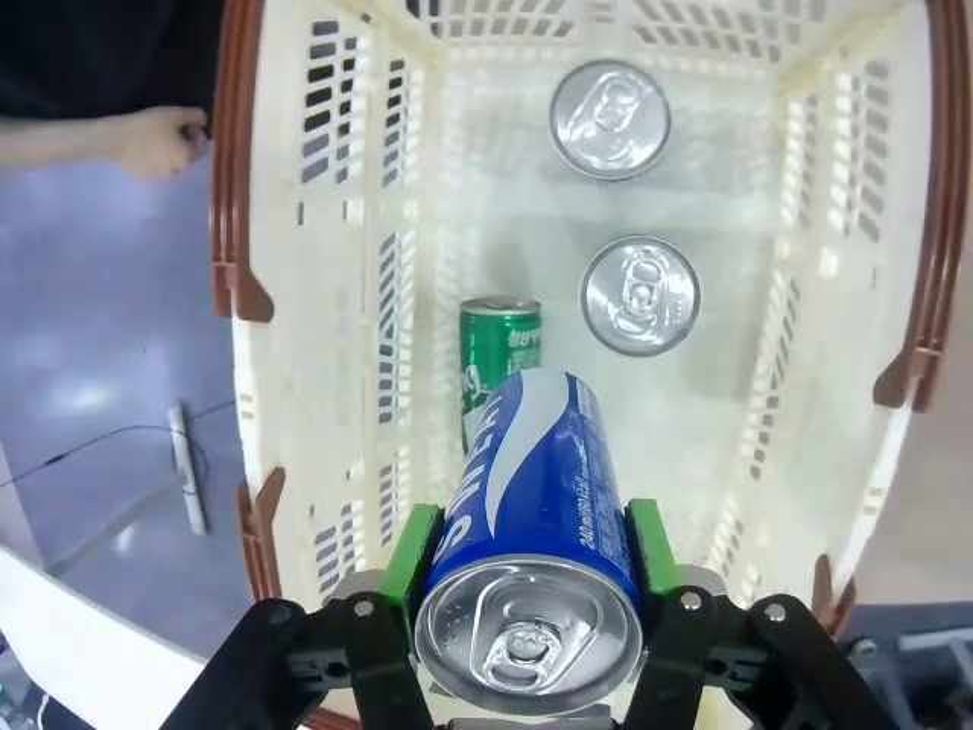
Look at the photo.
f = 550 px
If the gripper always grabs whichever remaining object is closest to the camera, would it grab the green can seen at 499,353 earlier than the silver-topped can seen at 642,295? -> no
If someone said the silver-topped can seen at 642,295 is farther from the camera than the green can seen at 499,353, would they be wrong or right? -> wrong
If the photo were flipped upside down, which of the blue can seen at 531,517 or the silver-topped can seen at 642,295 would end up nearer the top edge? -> the blue can
